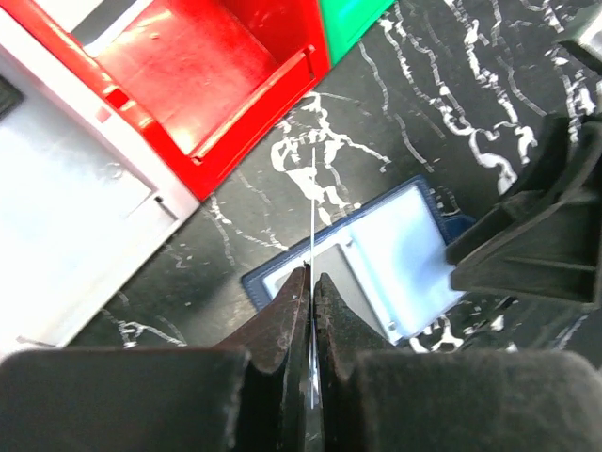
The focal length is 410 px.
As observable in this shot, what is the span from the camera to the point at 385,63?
309 millimetres

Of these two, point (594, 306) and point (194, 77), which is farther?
point (194, 77)

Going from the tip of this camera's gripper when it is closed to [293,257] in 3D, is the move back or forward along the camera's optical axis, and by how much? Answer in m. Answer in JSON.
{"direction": "forward", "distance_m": 0.132}

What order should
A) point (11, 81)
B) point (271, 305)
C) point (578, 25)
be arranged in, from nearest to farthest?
point (271, 305) < point (578, 25) < point (11, 81)

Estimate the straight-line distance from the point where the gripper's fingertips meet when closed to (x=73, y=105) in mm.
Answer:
126

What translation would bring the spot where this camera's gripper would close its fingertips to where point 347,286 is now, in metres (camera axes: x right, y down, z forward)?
(0.029, 0.024, 0.136)

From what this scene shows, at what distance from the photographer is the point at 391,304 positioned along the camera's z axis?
0.294 m

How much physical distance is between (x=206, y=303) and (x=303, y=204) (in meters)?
0.093

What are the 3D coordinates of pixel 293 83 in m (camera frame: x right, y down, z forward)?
(-0.005, -0.086, 0.248)

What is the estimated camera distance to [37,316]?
0.779 feet

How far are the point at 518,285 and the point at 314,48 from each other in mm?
190

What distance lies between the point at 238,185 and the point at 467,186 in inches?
7.36

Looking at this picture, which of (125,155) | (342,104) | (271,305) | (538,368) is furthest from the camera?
(342,104)

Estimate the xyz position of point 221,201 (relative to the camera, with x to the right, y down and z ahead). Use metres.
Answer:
(-0.052, -0.016, 0.270)

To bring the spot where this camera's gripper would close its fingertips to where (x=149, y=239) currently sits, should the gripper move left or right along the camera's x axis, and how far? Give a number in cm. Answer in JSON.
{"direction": "left", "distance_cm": 8.6}

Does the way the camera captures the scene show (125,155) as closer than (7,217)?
Yes

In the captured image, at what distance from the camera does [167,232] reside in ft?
0.751

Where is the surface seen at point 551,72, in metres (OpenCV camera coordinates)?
(0.229, -0.140, 0.360)

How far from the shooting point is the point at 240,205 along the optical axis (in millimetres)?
274

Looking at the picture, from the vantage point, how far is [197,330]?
0.264m

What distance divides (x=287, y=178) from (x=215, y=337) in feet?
0.382

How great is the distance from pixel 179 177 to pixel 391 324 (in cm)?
18.1

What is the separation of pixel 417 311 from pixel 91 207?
23.1 cm

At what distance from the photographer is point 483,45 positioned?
1.107ft

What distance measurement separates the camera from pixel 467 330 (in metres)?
0.327

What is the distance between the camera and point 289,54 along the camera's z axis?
0.263 m

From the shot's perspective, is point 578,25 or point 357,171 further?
point 357,171
